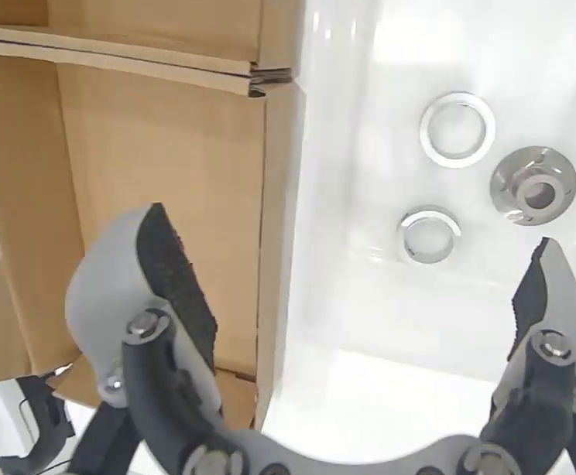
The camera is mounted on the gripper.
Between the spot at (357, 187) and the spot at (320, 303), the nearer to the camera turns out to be the spot at (357, 187).
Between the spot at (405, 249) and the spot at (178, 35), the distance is 23 cm.
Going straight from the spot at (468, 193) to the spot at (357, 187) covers 8 cm.
